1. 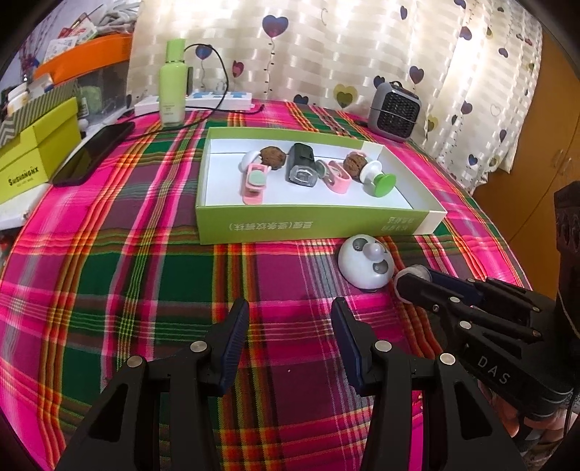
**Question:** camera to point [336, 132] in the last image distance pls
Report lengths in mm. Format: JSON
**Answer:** {"value_mm": 373}

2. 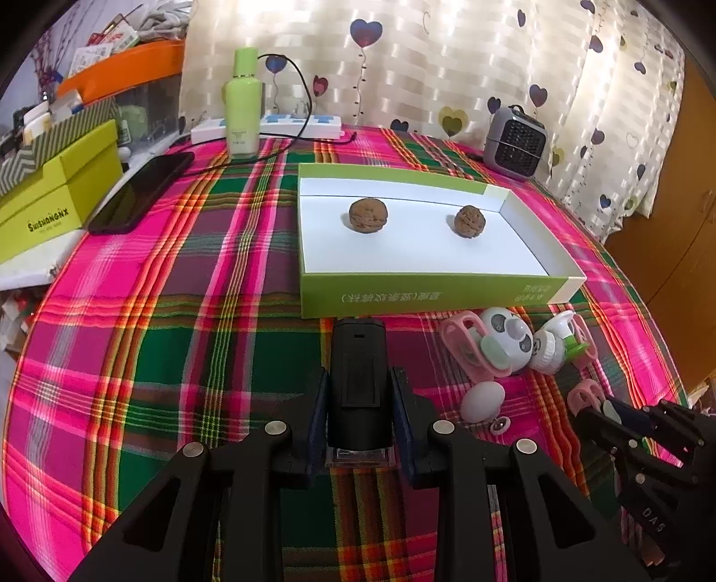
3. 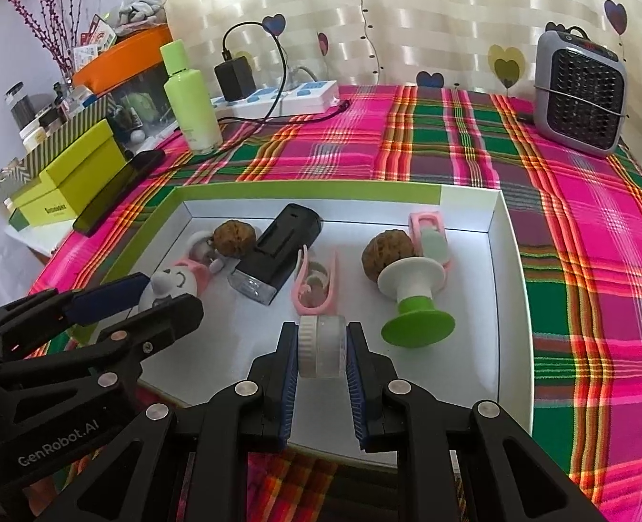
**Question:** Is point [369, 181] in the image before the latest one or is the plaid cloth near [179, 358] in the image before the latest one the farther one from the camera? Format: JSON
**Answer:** {"value": "point [369, 181] in the image before the latest one"}

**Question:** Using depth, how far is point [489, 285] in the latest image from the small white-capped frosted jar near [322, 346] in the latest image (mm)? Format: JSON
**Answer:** {"value_mm": 104}

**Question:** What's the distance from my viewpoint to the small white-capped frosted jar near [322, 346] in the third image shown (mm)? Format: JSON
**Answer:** {"value_mm": 111}

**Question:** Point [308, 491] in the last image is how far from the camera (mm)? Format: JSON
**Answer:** {"value_mm": 99}

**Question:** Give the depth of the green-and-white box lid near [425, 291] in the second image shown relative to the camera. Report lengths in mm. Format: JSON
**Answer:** {"value_mm": 155}

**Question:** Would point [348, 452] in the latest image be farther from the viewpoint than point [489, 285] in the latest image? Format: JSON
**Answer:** {"value": false}

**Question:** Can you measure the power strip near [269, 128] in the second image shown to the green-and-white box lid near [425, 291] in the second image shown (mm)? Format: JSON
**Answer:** {"value_mm": 379}

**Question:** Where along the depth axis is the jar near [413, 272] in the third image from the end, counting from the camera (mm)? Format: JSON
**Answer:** {"value_mm": 143}

